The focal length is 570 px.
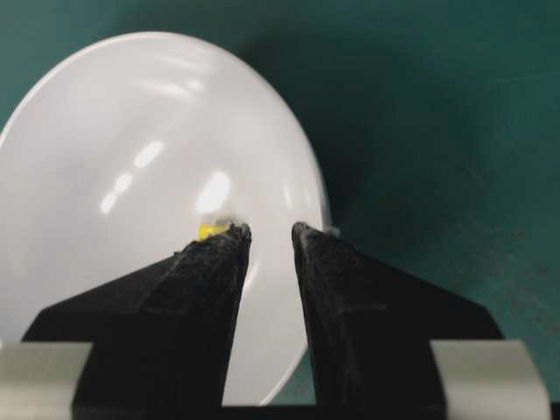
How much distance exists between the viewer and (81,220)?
0.870 ft

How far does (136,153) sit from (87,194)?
0.03 meters

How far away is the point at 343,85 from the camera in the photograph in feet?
0.82

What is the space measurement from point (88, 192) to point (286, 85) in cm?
10.4

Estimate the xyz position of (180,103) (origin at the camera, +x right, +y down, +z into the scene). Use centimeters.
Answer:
(-4.0, -4.8, 23.7)

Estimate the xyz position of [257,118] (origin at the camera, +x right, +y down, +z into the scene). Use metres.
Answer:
(-0.007, -0.038, 0.216)

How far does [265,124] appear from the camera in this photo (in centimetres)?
21.4

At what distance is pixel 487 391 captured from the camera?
0.236ft

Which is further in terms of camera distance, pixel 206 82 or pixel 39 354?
pixel 206 82

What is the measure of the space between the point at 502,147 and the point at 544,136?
0.61 inches

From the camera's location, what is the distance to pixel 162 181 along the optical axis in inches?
10.23

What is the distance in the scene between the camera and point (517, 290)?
222mm

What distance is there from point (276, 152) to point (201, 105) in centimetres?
4.0

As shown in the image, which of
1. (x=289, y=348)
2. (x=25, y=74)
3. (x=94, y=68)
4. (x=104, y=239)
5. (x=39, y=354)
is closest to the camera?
(x=39, y=354)

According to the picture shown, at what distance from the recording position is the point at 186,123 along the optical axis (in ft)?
0.80

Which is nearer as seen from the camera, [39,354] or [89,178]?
[39,354]

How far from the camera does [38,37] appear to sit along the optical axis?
0.32 meters

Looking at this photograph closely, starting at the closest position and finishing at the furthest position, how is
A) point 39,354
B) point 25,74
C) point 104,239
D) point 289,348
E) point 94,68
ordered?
1. point 39,354
2. point 289,348
3. point 94,68
4. point 104,239
5. point 25,74

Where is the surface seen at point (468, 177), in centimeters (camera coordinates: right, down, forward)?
(7.8, -1.7, 23.1)

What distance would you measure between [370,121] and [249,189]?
60 mm

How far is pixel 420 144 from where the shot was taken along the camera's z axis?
238 mm

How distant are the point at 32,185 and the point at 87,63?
64mm

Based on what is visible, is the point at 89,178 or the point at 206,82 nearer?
the point at 206,82
